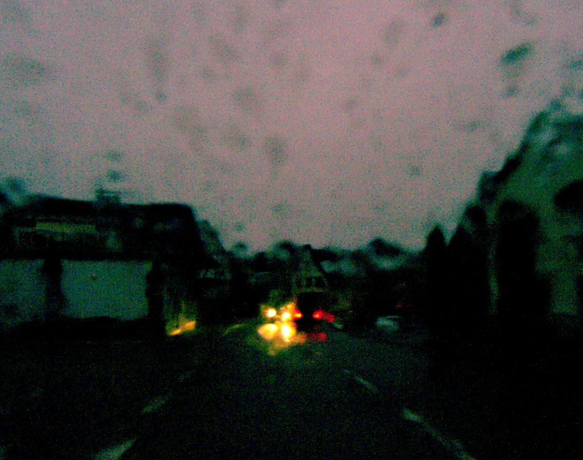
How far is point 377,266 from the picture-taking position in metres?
74.8

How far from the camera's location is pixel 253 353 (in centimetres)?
1562

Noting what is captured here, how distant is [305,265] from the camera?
185 feet

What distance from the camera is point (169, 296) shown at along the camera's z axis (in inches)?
852

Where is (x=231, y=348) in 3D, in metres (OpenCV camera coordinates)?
(-2.39, 4.78, 17.81)

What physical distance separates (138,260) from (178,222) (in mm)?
14681

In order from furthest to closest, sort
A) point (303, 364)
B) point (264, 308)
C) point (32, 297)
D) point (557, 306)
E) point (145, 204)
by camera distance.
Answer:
point (264, 308), point (145, 204), point (32, 297), point (557, 306), point (303, 364)

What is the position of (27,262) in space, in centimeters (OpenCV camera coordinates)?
(-1204, 162, 2167)

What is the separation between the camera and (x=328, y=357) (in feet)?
44.9

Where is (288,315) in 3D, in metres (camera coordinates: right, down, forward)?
(-0.24, 8.02, 41.14)

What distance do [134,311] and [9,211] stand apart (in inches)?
640

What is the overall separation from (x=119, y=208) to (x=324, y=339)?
22909 mm

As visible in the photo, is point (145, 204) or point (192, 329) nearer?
point (192, 329)

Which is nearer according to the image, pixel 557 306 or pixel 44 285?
pixel 557 306

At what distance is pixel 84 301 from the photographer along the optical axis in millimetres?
22370

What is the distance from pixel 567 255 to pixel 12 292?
2349cm

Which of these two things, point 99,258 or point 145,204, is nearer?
point 99,258

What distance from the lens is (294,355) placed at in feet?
47.4

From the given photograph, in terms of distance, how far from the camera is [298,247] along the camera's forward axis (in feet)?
195

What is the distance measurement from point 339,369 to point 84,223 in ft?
89.5

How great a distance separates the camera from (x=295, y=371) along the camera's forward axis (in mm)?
11067

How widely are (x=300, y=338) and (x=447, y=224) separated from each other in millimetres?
9826

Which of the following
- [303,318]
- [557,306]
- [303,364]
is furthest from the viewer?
[303,318]
